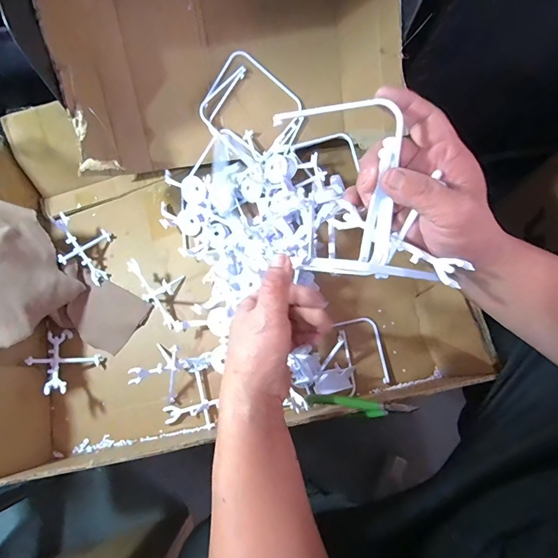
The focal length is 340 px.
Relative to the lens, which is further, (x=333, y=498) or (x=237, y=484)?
(x=333, y=498)

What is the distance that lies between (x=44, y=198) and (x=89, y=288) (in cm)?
17.6

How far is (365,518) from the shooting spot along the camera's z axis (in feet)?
1.01

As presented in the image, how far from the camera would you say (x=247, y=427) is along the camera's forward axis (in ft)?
0.82

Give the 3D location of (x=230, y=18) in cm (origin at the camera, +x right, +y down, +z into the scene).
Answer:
(-7.3, -39.3, 52.1)

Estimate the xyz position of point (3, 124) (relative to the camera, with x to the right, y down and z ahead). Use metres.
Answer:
(-0.392, -0.220, 0.490)

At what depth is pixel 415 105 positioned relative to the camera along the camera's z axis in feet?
0.83

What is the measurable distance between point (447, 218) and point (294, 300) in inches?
5.69

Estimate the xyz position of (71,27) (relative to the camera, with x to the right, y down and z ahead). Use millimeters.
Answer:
(-274, -332, 454)

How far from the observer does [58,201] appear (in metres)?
0.56

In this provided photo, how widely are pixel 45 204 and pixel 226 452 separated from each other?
52.6 cm

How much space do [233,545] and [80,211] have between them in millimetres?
532

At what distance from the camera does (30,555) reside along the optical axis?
73.2 cm

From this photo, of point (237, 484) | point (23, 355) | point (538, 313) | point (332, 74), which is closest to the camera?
point (237, 484)

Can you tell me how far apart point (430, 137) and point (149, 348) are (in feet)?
1.50

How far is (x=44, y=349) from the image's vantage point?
48.8 centimetres

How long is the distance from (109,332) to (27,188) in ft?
0.86

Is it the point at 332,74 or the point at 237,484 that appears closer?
the point at 237,484

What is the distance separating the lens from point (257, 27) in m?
0.53

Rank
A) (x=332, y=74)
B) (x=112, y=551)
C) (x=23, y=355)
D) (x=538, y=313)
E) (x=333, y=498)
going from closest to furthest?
(x=538, y=313) → (x=333, y=498) → (x=23, y=355) → (x=332, y=74) → (x=112, y=551)

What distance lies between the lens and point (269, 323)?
10.33 inches

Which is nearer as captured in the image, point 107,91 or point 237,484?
point 237,484

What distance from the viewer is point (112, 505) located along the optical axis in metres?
0.72
